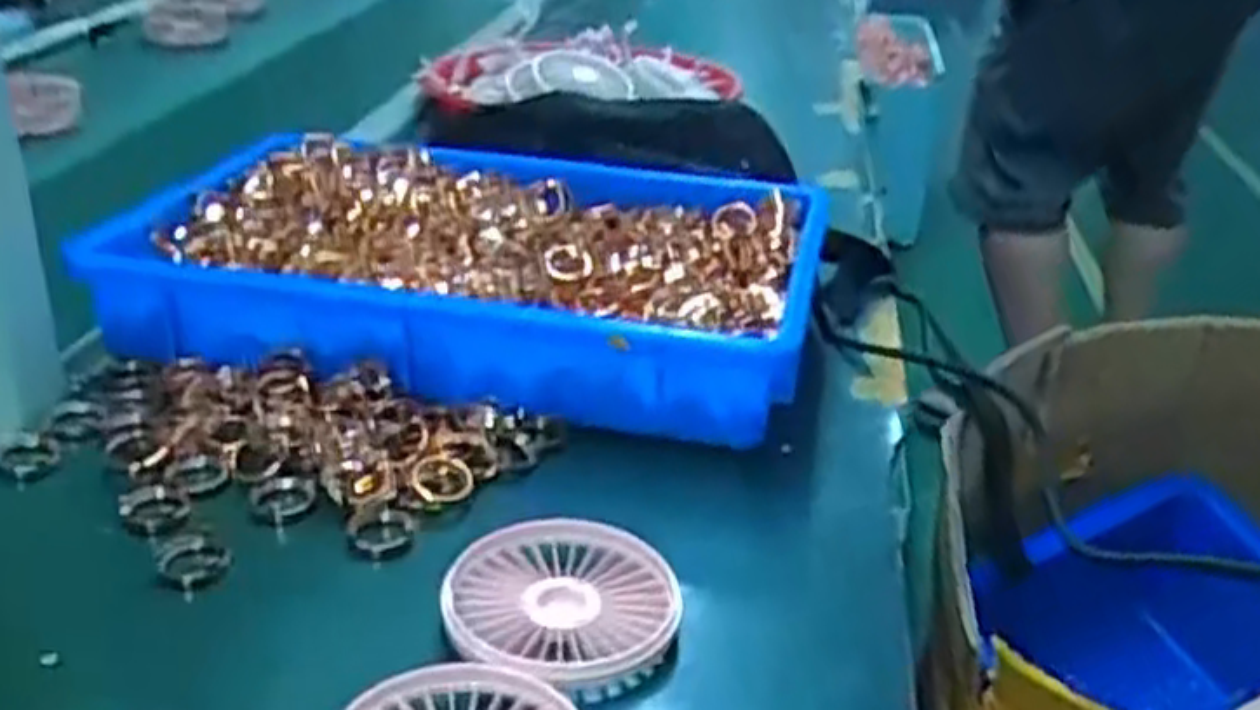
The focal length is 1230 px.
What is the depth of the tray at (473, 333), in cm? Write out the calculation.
Opposite edges: (71, 238), (804, 338)
Real size: about 41.4 cm
Size in pixels = sqrt((804 - 71)^2 + (338 - 238)^2) = 740 px
Distance = focal length * real size / size in pixels = 1230 * 41.4 / 740 = 68.8 cm
